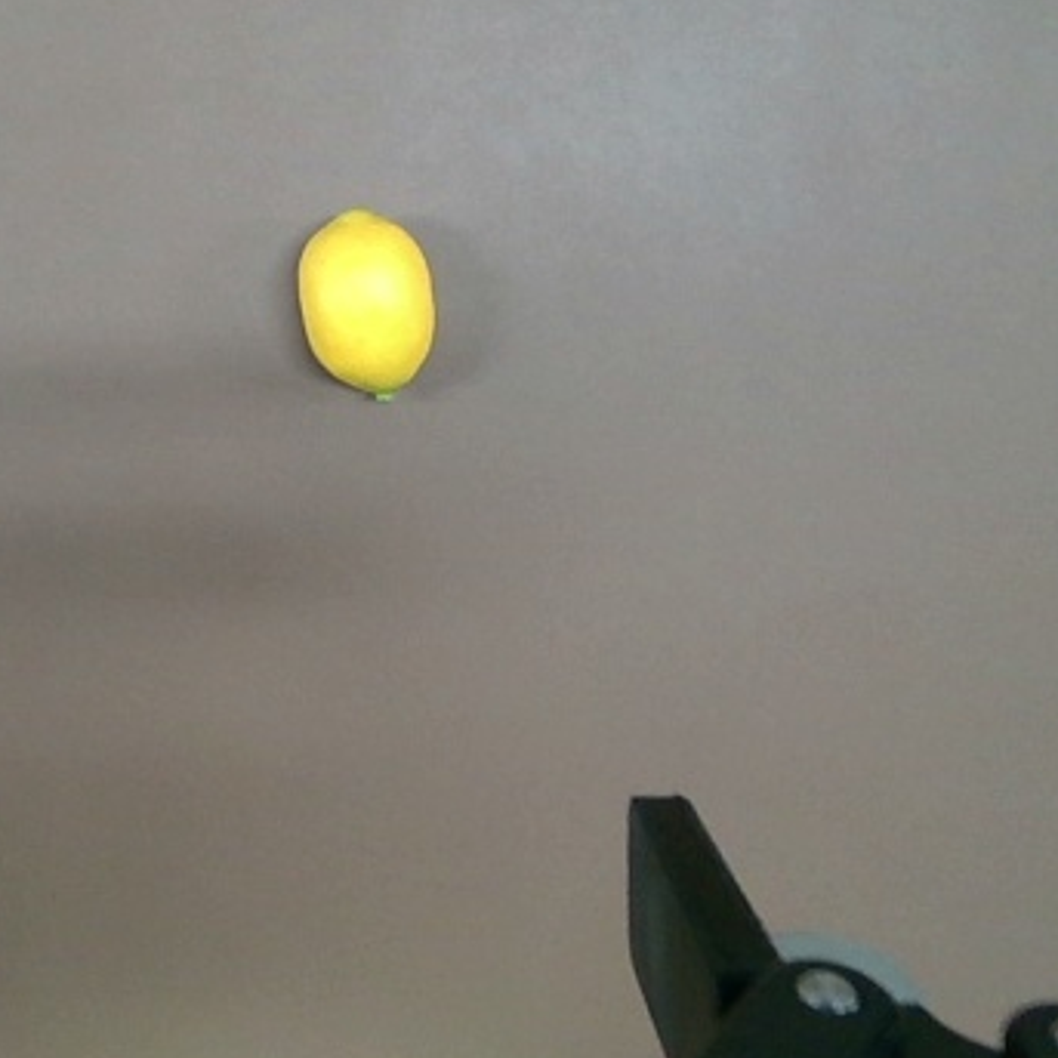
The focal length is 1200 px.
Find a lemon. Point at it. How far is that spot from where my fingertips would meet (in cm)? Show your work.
Where the fingertips would meet: at (280, 815), depth ≈ 16.4 cm
Lemon: at (362, 269), depth ≈ 54.6 cm
Forward = object depth − fingertip depth = 54.6 − 16.4 = 38.2 cm
Right of the fingertips ≈ 1.2 cm
Down from the fingertips ≈ -11.0 cm
Straight-line distance = √(forward² + right² + down²) = √(38.2² + 1.2² + (-11.0)²) = 39.8 cm
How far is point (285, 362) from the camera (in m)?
0.605
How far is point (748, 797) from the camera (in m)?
0.622
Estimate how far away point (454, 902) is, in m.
0.638
